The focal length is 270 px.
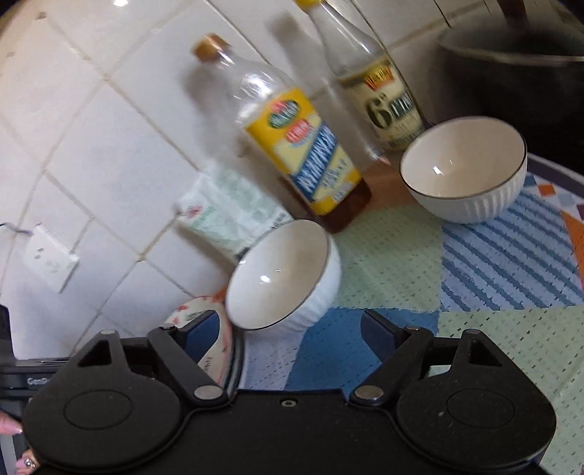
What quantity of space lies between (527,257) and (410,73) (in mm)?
287

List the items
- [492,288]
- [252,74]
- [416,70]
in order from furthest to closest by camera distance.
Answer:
[416,70] > [252,74] > [492,288]

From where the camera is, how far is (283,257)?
0.271 metres

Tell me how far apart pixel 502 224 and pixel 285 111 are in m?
0.220

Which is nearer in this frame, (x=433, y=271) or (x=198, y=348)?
(x=198, y=348)

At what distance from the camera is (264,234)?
290 mm

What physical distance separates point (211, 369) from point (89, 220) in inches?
9.58

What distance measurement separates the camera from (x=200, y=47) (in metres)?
0.194

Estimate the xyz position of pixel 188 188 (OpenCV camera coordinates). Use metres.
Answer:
(-0.126, -0.076, 0.300)

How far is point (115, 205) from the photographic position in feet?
0.923

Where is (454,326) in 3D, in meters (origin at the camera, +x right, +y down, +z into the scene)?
(0.116, 0.054, 0.168)

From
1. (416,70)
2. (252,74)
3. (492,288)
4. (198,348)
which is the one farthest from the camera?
(416,70)

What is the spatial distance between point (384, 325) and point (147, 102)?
1.009ft

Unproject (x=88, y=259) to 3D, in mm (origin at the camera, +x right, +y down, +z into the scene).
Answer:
(-287, 10, 299)

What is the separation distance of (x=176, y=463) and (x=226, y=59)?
0.940 ft

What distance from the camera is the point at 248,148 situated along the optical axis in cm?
30.1

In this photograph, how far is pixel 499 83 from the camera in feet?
0.572

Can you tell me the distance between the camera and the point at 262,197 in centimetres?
30.0

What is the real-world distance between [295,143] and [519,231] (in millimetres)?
218

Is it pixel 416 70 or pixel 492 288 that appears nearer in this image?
pixel 492 288

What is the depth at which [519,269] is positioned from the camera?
155 mm

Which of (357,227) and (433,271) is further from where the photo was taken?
(357,227)

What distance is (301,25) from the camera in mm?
237
